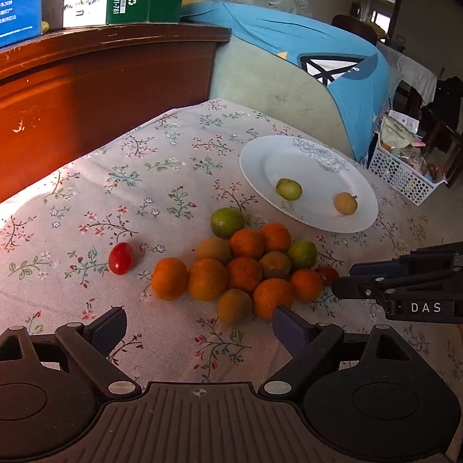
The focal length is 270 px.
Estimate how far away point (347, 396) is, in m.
0.052
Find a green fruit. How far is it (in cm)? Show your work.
Location: (289, 189)
Edge pixels: (276, 183), (301, 195)
Size in pixels = sqrt((301 - 276)^2 + (195 - 183)^2) = 28 px
True size: about 3.1 cm
Depth = focal length * true size / size in pixels = 270 * 3.1 / 28 = 29.9 cm
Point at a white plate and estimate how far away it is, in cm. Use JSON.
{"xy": [325, 167], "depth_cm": 35.9}
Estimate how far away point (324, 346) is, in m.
0.079
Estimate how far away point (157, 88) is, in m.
0.366
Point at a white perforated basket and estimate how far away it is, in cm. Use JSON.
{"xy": [399, 174], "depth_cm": 98.0}
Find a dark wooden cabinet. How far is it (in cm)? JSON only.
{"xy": [86, 103], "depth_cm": 28.3}
